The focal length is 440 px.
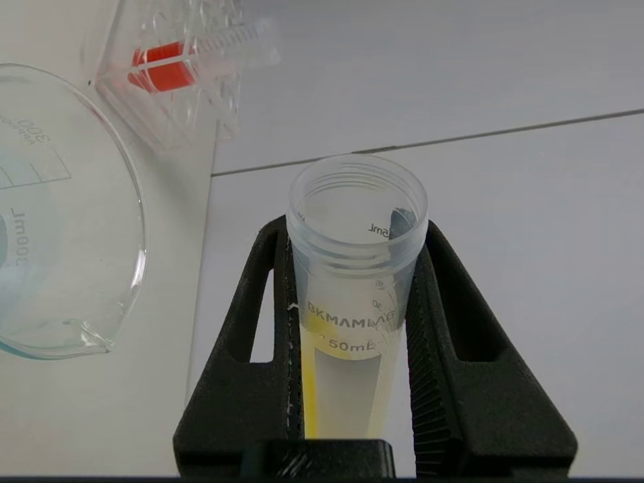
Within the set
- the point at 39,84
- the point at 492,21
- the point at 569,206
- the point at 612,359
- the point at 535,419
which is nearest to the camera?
the point at 535,419

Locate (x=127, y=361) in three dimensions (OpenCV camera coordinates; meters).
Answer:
(-0.136, 0.084, 0.300)

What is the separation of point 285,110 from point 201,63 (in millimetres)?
185

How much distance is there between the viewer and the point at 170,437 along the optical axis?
0.338 meters

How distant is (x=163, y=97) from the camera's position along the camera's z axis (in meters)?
0.318

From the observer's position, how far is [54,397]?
0.233 meters

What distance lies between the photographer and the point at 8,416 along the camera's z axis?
205 millimetres

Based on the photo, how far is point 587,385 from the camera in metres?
0.311

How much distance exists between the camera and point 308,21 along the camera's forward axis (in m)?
0.537

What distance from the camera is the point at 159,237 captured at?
36.0cm

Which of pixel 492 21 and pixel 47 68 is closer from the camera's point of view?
pixel 47 68

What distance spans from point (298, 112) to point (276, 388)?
0.436 m

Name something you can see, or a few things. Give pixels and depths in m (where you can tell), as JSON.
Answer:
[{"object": "tube", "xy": [355, 281], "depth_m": 0.101}, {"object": "beaker", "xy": [21, 207]}]

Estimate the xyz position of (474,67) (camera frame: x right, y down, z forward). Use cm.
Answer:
(15.6, -17.8, 45.1)

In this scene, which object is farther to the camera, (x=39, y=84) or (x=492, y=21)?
(x=492, y=21)

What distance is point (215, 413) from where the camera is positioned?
0.235ft

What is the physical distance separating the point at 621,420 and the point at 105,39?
450 millimetres

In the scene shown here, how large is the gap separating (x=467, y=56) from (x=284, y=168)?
224 mm
